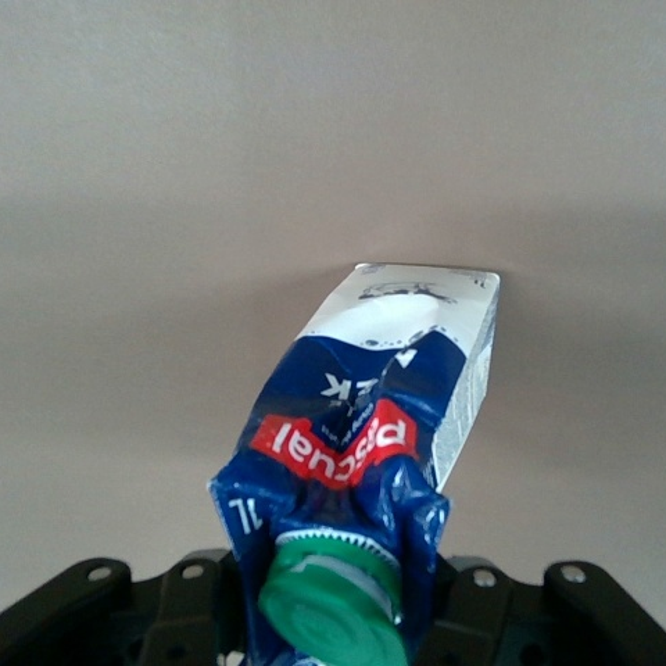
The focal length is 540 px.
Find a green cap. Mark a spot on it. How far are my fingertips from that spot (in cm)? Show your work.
Where the fingertips would meet: at (342, 530), depth ≈ 16.4 cm
Green cap: at (329, 597), depth ≈ 10.0 cm
Forward = object depth - fingertip depth = 10.0 - 16.4 = -6.4 cm
Right of the fingertips ≈ 0.2 cm
Down from the fingertips ≈ -1.1 cm
Distance = √(forward² + right² + down²) = √((-6.4)² + 0.2² + (-1.1)²) = 6.5 cm
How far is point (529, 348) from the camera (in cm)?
30.0
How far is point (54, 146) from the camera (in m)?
0.278
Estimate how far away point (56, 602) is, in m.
0.096
